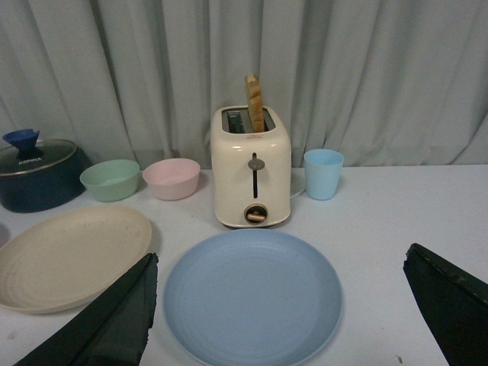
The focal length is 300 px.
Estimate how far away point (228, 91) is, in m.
0.609
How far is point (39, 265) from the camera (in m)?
0.449
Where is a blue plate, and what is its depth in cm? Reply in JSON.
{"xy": [252, 296], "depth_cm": 39.5}
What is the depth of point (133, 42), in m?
0.563
